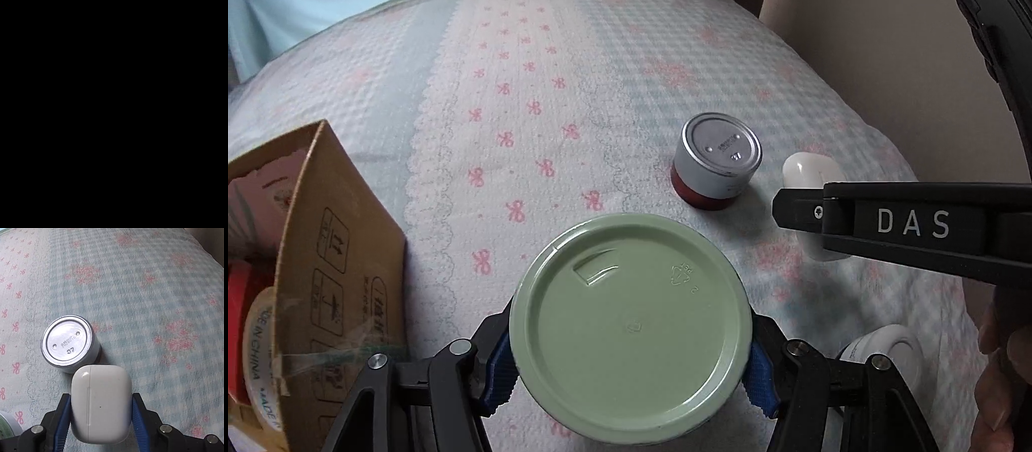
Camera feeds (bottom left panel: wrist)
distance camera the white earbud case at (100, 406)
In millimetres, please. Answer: It's roughly 99 millimetres from the lens.
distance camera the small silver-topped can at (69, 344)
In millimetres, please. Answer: It's roughly 143 millimetres from the lens.
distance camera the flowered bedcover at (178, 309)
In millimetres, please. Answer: It's roughly 178 millimetres from the lens.
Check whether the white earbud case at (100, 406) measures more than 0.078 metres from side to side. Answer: no
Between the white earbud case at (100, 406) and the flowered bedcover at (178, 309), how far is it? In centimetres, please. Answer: ~15.5 centimetres
